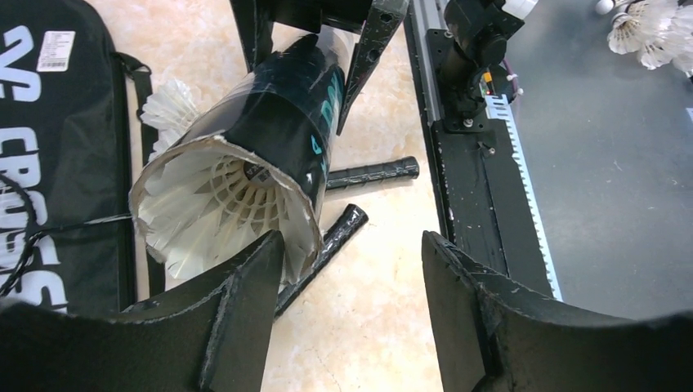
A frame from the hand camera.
Looking at the image, does the thin black racket at (15,200) sit to the right of the end effector? (yes/no)
No
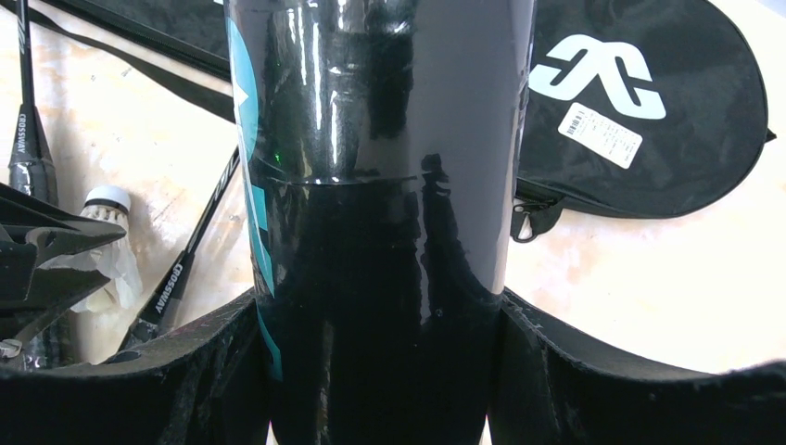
Looking at the image, does the shuttlecock sit to the right of the end effector? (yes/no)
No
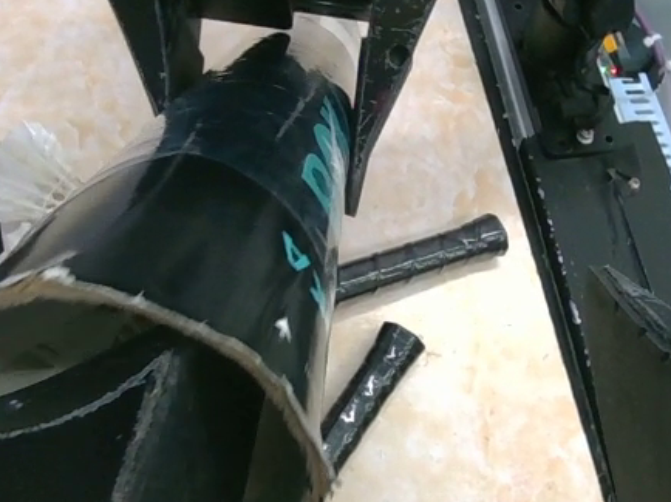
Looking at the image, does the white feather shuttlecock at (20,184) sit to the right of the end effector? (yes/no)
No
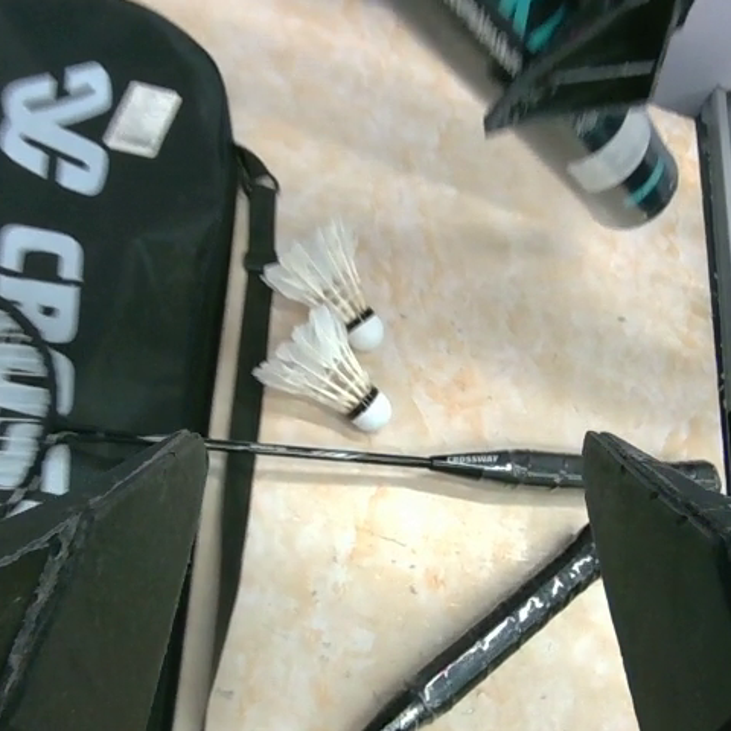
Looking at the image, does the shuttlecock at (311,369) sit to the right of the end effector? (yes/no)
No
